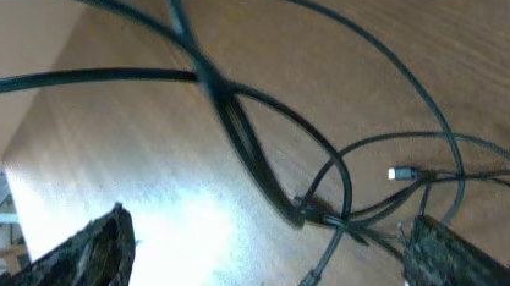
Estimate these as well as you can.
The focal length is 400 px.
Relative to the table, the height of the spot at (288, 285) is 0 mm.
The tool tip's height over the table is 244 mm.
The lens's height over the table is 326 mm.
